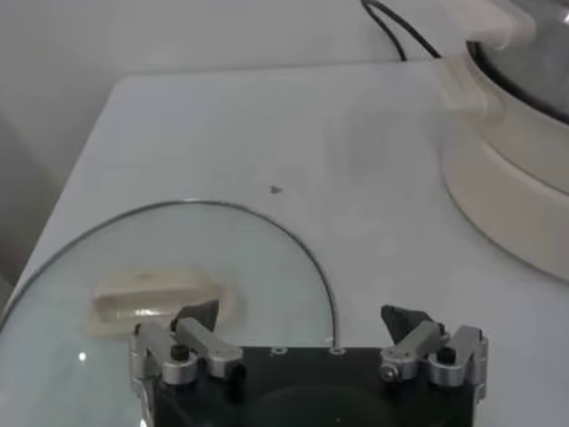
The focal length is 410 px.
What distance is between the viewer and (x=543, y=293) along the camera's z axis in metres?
0.355

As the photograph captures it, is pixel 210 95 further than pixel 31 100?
No

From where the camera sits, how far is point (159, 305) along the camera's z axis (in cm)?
29.9

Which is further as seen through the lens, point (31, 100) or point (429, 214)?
point (31, 100)

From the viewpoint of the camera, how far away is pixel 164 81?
2.057ft

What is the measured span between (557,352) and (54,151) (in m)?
0.793

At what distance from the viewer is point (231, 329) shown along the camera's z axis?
13.11 inches

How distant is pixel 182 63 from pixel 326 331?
491mm

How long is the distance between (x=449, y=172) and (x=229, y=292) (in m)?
0.269

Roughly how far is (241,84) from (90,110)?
10.75 inches

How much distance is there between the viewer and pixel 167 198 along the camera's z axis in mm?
449

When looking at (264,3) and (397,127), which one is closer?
(397,127)

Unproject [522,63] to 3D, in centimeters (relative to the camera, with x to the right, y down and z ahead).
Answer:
(17.5, -11.0, 29.5)

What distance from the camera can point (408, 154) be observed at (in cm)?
49.2

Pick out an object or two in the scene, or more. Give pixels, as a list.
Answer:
- glass lid (130, 281)

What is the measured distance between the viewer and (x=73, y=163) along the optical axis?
754 millimetres

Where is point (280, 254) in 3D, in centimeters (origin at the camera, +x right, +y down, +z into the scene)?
(-0.3, 3.8, 38.5)

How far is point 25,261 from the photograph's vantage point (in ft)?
3.102
